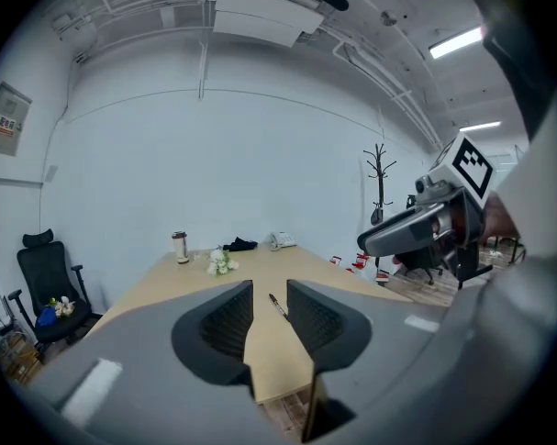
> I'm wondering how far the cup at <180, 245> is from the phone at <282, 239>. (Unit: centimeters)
69.9
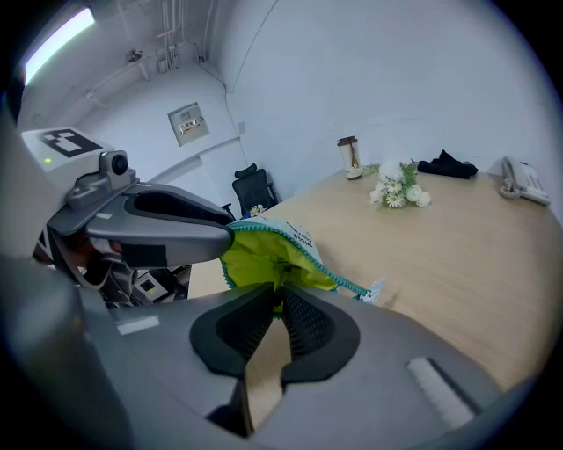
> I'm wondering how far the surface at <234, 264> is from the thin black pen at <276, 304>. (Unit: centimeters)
5.0
